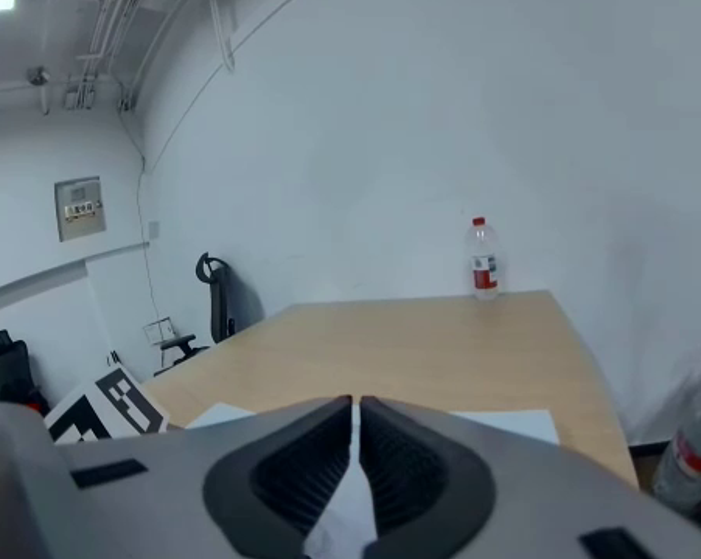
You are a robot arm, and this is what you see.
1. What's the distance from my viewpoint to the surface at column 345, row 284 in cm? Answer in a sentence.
The surface at column 345, row 284 has a depth from the camera of 92 centimetres.
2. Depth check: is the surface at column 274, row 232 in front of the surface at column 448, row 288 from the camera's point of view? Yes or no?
No.
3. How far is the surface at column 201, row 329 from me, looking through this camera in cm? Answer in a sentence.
Seen from the camera, the surface at column 201, row 329 lies at a depth of 184 centimetres.
